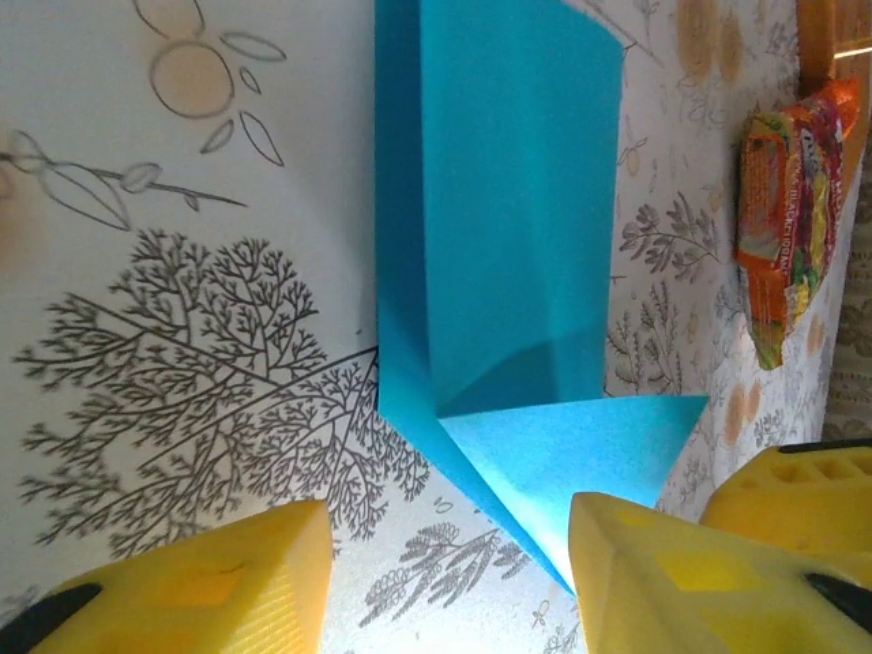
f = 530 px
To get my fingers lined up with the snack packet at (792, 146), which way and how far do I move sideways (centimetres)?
16.7 cm to the right
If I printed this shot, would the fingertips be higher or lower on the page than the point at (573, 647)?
higher
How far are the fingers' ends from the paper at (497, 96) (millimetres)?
96 mm
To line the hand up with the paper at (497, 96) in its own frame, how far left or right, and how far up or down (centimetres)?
1.2 cm to the right, 6.7 cm up
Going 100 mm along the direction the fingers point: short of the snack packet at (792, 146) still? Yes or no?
yes
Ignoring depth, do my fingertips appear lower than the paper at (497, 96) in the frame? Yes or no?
yes
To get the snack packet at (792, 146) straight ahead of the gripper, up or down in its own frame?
up
